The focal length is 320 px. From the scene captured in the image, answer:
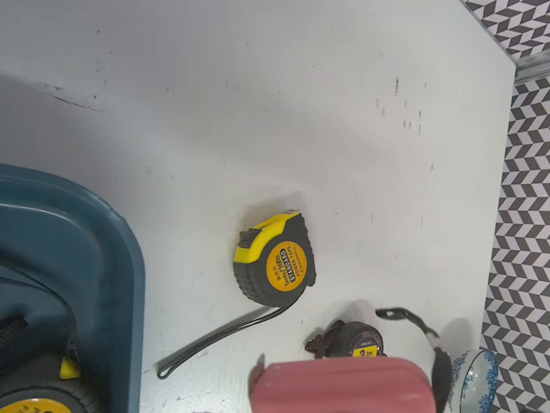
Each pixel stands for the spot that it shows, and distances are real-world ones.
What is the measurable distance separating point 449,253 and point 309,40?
0.388 m

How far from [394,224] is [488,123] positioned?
33.3 cm

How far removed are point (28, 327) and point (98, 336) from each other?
0.037 metres

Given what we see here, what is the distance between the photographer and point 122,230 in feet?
0.746

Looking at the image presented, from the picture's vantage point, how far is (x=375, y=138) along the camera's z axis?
15.63 inches

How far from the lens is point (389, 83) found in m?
0.408

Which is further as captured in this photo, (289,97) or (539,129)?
(539,129)

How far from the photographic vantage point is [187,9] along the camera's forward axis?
0.292 m

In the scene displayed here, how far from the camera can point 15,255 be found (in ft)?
0.771

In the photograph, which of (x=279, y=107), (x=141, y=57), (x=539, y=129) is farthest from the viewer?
(x=539, y=129)

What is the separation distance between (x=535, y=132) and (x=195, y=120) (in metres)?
0.648

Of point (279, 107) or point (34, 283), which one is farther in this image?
point (279, 107)

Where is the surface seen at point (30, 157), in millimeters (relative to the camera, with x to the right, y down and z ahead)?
(-150, -27, 245)

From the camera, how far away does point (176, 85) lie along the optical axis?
0.287m

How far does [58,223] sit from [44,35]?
112mm

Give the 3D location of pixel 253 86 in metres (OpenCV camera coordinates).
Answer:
(-0.015, -0.104, 0.319)

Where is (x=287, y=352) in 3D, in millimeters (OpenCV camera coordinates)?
(16, 149, 339)

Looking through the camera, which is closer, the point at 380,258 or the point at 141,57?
the point at 141,57

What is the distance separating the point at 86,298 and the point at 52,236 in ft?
0.142

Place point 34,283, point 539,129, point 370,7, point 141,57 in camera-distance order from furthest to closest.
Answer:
point 539,129 > point 370,7 > point 141,57 > point 34,283

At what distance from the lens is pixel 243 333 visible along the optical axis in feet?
1.035

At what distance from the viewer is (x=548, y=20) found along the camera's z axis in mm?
475

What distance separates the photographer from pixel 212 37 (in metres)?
0.301
